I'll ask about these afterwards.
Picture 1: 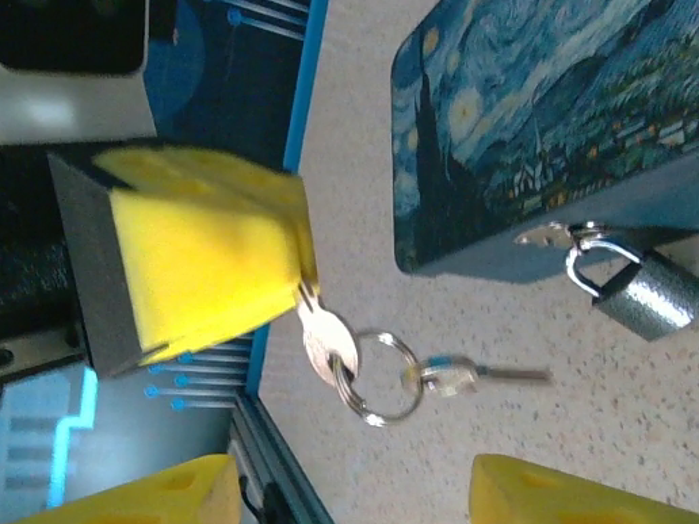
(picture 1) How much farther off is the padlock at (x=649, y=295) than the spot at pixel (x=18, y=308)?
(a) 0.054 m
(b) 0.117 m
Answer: a
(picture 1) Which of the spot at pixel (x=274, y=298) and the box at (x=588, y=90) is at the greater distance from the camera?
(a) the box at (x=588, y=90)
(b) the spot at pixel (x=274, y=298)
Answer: a
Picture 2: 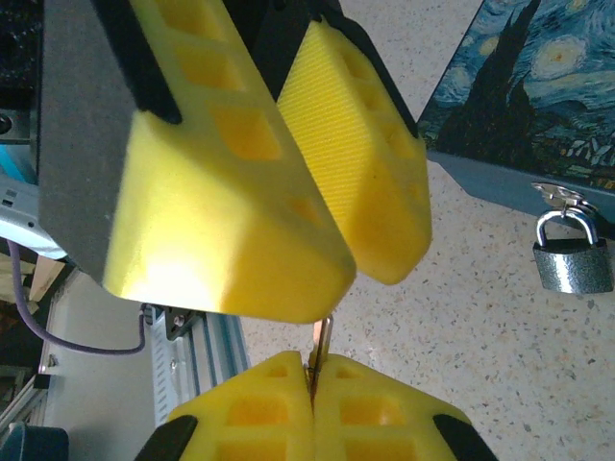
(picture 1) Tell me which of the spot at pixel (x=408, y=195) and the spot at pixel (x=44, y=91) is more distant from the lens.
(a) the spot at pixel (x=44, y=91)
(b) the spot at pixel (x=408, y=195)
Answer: b
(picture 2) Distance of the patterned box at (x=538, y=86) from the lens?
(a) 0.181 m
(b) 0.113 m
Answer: a
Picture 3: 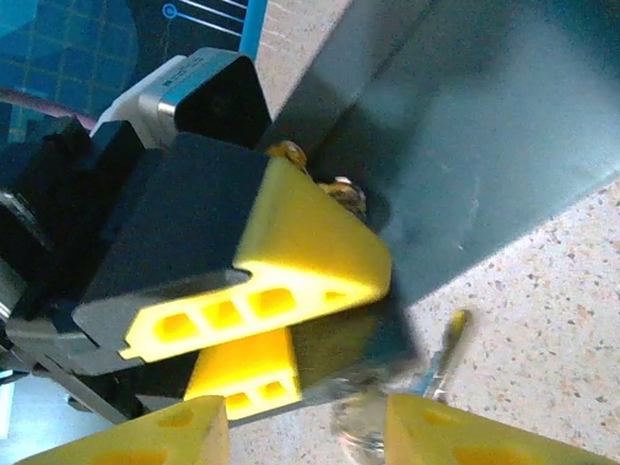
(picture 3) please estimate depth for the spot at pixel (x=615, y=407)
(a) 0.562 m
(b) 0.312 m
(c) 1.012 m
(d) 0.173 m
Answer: d
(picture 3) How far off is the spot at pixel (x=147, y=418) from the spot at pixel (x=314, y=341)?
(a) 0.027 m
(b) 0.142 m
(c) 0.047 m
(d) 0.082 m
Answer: c
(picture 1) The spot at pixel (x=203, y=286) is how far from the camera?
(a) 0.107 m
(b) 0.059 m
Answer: a
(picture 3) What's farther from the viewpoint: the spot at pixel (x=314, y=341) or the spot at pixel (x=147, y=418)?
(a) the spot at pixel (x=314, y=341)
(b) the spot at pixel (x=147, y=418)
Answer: a
